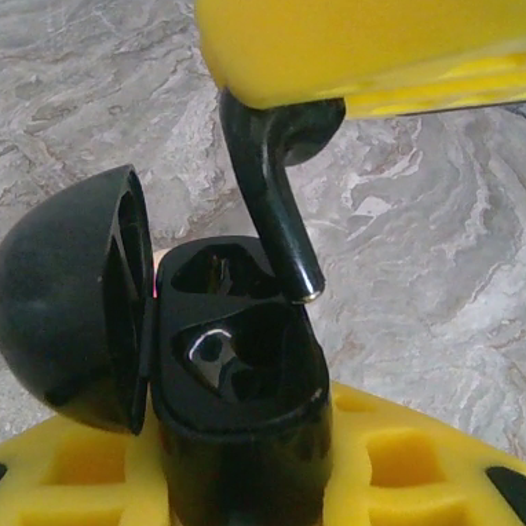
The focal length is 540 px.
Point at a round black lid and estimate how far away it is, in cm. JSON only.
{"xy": [72, 269], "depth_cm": 5.9}
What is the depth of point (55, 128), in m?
0.443
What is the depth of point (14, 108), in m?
0.452
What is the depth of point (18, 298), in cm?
5.7
